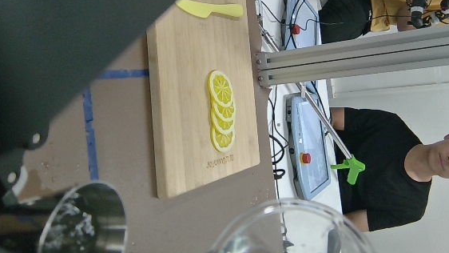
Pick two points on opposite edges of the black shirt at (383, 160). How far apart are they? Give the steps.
Actual size ≈ 45.9 cm
Edge pixels: (383, 111), (385, 227)
Apparent size = sqrt((385 - 383)^2 + (227 - 111)^2) = 116 px
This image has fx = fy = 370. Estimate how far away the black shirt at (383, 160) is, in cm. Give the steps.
Distance from the camera = focal length * actual size / apparent size = 370 * 45.9 / 116 = 146.4 cm
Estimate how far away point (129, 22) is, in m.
0.068
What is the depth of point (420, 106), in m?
2.364
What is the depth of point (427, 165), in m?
1.408
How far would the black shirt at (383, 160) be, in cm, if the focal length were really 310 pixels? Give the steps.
Distance from the camera = focal length * actual size / apparent size = 310 * 45.9 / 116 = 122.7 cm
